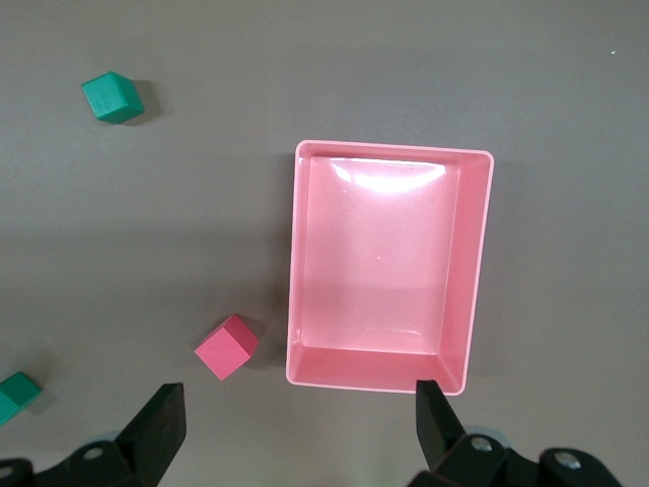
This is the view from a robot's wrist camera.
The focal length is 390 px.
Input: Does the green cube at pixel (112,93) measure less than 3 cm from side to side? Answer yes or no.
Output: No.
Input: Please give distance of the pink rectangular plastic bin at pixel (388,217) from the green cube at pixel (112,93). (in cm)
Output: 41.8
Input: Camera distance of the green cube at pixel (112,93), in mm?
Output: 522
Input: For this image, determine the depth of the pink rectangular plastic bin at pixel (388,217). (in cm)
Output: 58.2
